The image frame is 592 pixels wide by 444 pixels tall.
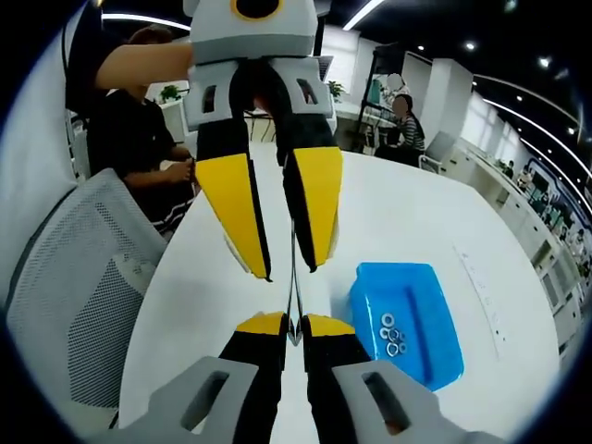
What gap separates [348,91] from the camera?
10.559 feet

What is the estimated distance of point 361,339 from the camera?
17.8 centimetres

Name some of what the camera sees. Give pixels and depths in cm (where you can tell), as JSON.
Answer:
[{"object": "tweezers", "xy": [294, 277]}, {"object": "blue container", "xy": [434, 345], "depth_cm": 16.5}, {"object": "washers", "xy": [389, 335], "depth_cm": 19.1}]

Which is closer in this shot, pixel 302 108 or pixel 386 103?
pixel 302 108

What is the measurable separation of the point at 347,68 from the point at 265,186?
160.64 inches

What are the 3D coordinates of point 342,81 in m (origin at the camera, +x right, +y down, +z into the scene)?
(0.915, -2.894, 3.090)

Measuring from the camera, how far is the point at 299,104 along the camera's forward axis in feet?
0.262

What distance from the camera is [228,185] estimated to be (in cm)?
6.5

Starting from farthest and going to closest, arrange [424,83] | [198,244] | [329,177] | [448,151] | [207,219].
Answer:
1. [424,83]
2. [448,151]
3. [207,219]
4. [198,244]
5. [329,177]

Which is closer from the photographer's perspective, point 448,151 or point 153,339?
point 153,339

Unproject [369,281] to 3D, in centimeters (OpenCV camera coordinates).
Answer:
(9.2, 7.2, 22.9)

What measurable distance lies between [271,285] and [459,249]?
1.362 feet

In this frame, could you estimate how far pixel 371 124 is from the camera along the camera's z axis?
177.7 centimetres

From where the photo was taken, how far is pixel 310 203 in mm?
69

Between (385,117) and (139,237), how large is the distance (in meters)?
2.273

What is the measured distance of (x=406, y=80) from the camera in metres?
2.775

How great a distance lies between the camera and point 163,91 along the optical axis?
219.6 centimetres

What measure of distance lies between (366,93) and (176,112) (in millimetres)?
2662
